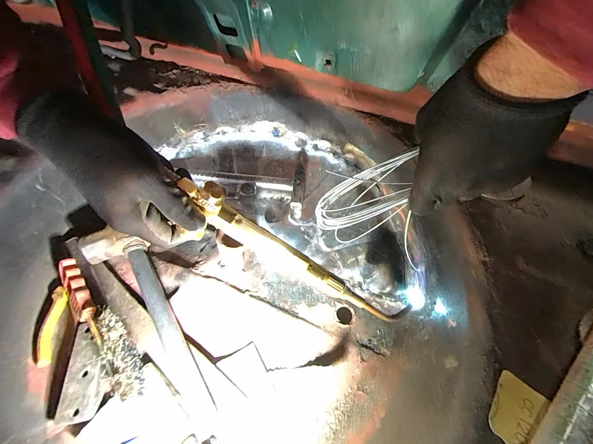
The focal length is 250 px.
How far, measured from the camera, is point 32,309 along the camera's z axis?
0.374 meters

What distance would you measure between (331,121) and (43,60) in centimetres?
37.9

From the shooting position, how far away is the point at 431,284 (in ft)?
1.191

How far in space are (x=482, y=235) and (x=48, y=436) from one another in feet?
1.869

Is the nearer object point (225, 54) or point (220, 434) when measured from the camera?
point (220, 434)

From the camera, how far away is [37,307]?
38.3 centimetres

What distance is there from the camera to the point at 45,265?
0.401 m

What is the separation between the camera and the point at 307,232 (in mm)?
445

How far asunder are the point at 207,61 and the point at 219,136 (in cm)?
13.6

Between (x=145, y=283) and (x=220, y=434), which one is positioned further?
(x=145, y=283)

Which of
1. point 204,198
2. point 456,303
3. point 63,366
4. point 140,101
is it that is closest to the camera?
point 204,198

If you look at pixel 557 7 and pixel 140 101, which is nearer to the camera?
pixel 557 7

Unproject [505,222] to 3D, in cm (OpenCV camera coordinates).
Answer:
(25.2, 0.1, 30.7)

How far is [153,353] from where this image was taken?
1.119 feet

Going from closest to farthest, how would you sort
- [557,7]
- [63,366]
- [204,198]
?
[557,7] < [204,198] < [63,366]

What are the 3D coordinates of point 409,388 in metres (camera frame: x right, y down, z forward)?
(0.137, 0.202, 0.309)

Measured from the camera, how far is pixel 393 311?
38.9cm

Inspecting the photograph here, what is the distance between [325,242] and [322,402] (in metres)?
0.227

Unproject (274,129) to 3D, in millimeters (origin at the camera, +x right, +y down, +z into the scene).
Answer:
(-46, -195, 536)

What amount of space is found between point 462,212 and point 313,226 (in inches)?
8.80

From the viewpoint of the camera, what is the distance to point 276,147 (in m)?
0.542

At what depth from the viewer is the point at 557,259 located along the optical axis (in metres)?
0.281

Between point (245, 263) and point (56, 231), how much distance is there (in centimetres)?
32.1
